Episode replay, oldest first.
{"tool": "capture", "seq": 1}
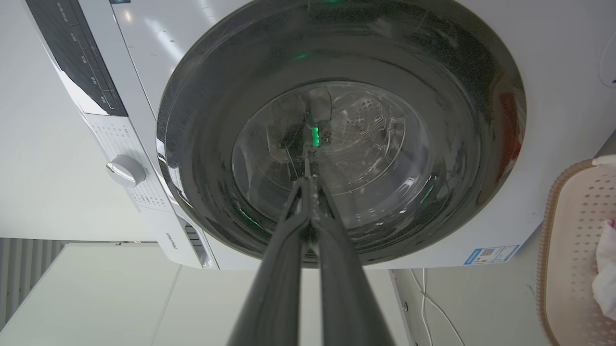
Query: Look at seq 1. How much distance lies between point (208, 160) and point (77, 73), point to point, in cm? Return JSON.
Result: {"estimate_cm": 22.8}
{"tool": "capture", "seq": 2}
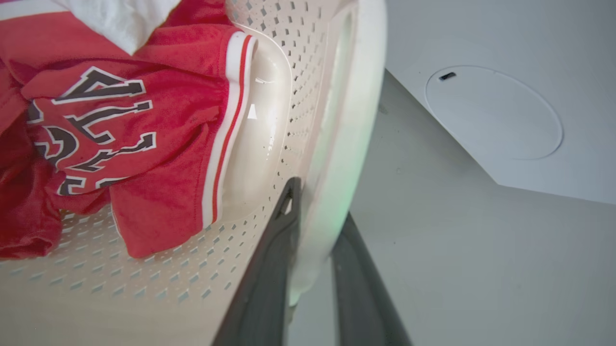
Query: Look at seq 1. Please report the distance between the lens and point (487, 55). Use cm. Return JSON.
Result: {"estimate_cm": 24.5}
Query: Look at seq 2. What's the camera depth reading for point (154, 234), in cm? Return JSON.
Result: {"estimate_cm": 18.5}
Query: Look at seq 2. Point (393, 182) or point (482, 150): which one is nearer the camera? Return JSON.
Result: {"estimate": "point (482, 150)"}
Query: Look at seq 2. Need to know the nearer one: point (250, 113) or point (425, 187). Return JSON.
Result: {"estimate": "point (250, 113)"}
